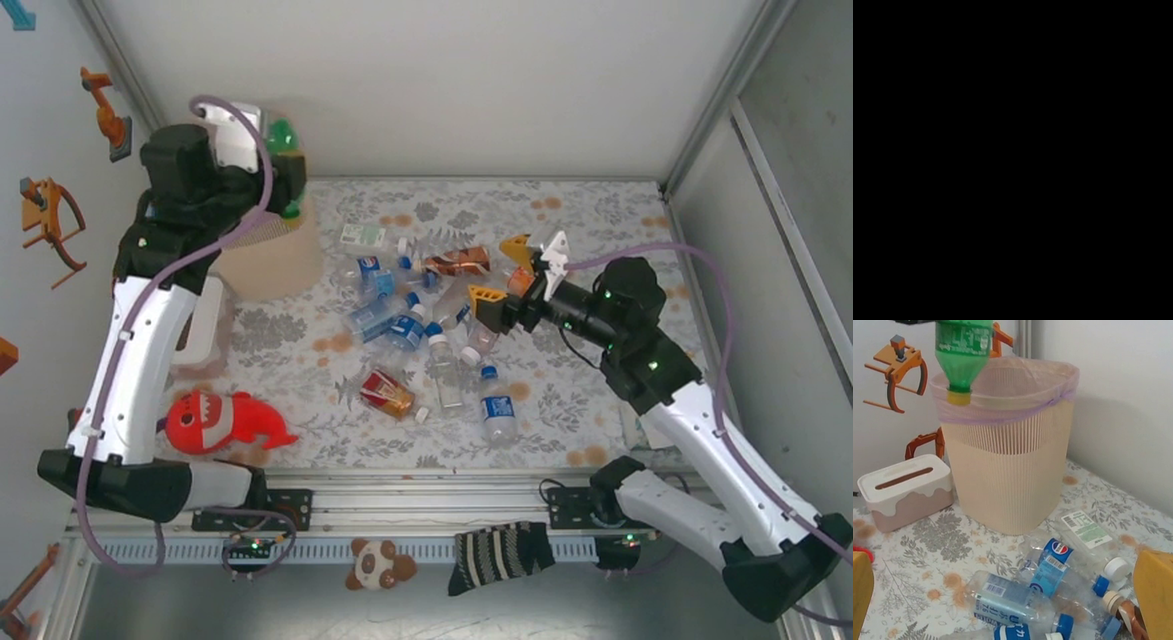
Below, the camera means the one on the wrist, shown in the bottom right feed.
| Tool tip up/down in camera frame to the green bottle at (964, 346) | up |
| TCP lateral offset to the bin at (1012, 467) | right 18 mm |
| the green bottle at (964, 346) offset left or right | left 41 mm |
